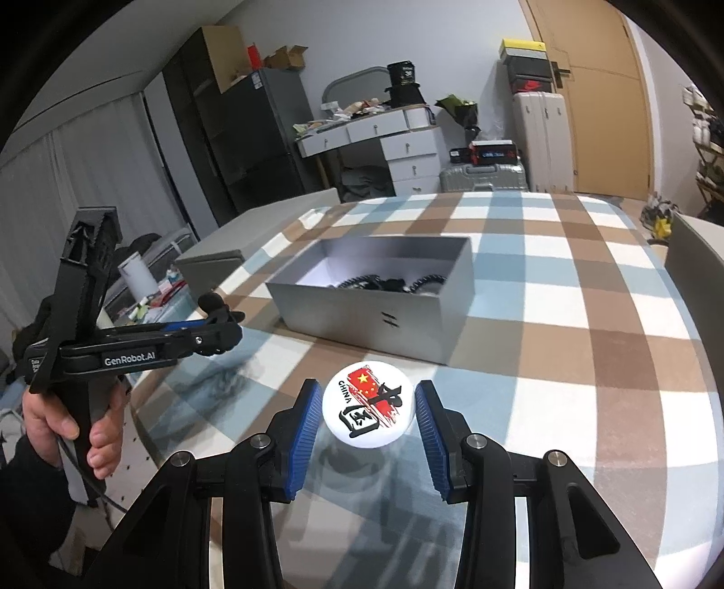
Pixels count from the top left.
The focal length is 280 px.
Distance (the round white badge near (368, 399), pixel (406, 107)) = 1.75 metres
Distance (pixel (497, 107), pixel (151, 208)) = 3.55 metres
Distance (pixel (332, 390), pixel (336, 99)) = 2.34 metres
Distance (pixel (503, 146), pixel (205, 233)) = 3.01 metres
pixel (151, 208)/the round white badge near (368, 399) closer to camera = The round white badge near (368, 399)
